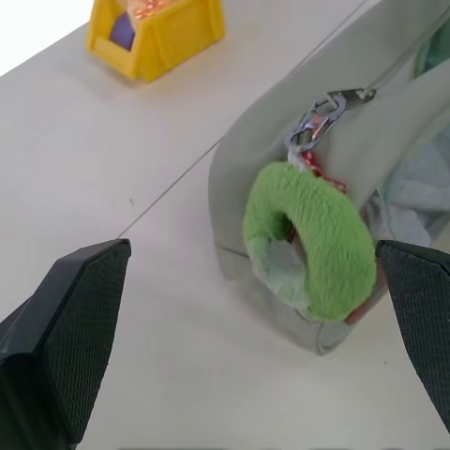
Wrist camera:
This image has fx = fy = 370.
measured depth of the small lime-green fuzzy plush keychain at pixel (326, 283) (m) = 0.138
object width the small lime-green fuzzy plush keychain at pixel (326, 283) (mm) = 67
